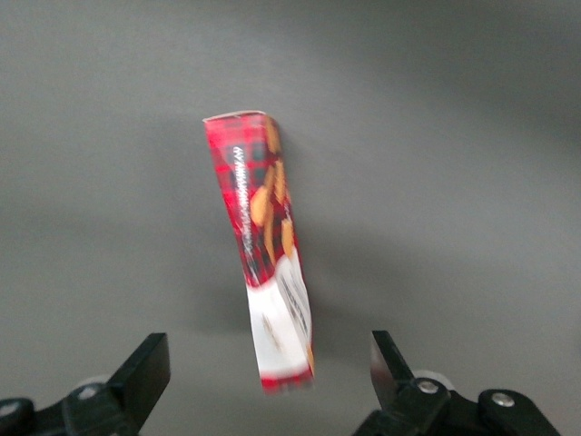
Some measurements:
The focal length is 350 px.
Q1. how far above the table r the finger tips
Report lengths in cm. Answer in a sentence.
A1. I'd estimate 19.3 cm.

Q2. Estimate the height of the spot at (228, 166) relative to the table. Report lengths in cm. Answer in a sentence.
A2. Its height is 10.3 cm.

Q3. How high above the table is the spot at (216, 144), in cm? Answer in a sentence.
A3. Its height is 10.0 cm.

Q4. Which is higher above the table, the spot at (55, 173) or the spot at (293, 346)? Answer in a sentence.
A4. The spot at (293, 346) is higher.

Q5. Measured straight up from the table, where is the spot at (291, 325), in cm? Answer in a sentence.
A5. Its height is 10.2 cm.

